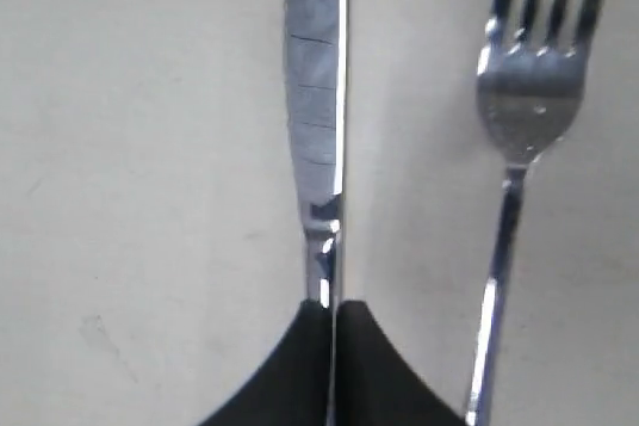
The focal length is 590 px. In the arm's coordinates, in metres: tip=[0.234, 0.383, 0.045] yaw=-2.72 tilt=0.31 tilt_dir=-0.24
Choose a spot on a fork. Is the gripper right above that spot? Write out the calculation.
Fork: at (532, 90)
Going straight down, the gripper lands at: (362, 285)
Gap right in the picture ≈ 0.042 m
Gap up in the picture ≈ 0.057 m
Picture right, in the arm's axes = (cos(yaw), sin(yaw)) = (cos(-2.72), sin(-2.72)) = (-0.912, -0.409)
Picture up, in the arm's axes = (-sin(yaw), cos(yaw)) = (0.409, -0.912)
Move = gap right * picture right + gap up * picture up = 0.042 * (-0.912, -0.409) + 0.057 * (0.409, -0.912) = (-0.015, -0.069) m
Goal = tip + move = (0.234, 0.383) + (-0.015, -0.069) = (0.219, 0.314) m
Distance to move = sqrt((-0.015)^2 + (-0.069)^2) = 0.071 m
Lined up (within 0.02 m)? 0.071 >= 0.02, so no
